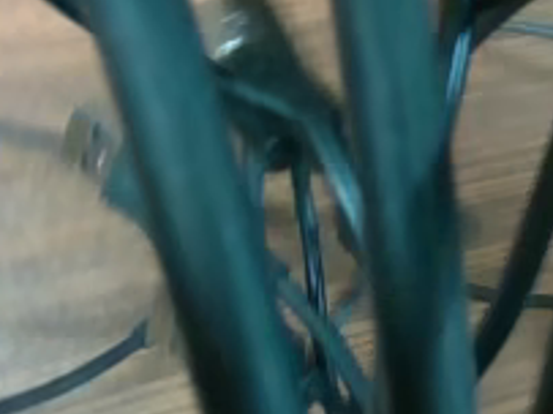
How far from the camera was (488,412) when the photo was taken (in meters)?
0.249

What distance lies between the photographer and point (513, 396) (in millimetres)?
250

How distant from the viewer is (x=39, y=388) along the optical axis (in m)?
0.237

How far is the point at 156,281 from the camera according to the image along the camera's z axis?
248mm

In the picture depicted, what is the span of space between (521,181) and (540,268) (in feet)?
0.100

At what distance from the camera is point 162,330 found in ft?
0.800

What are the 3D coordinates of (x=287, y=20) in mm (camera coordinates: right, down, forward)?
(5, -55, 274)

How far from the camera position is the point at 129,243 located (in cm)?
25.0

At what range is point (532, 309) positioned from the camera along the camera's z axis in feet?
0.851

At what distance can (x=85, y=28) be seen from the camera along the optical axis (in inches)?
10.10

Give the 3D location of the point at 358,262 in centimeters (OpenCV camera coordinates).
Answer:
(2.4, 1.6, 25.1)

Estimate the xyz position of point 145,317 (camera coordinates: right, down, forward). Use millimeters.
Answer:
(-34, 30, 245)

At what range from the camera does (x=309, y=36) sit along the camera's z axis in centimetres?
27.3
